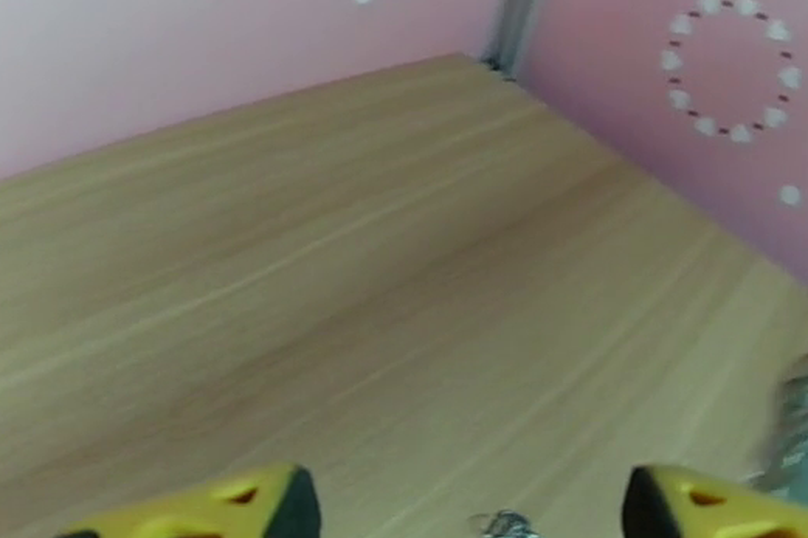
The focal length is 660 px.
The metal key at (507, 529) is on the left or the right of the end effector?
Easy: right.
Is the metal key at (507, 529) beyond where the jaws end up after a 8 centimeters advance along their pointing direction? Write 1 for yes and 0 for no.
1
From the end effector's own viewpoint, up or down to point at the metal key at (507, 529)?
Down, toward the metal key at (507, 529).
